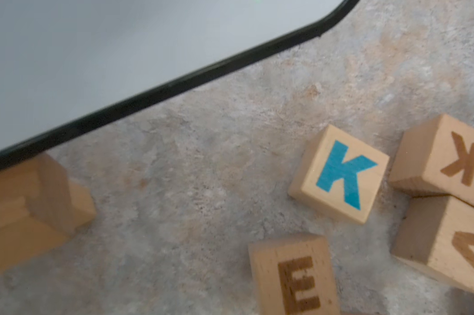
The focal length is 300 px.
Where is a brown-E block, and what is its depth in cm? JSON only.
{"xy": [290, 262], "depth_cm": 11.6}
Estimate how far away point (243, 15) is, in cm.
8.9
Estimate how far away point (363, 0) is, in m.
0.169
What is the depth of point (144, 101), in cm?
9.4
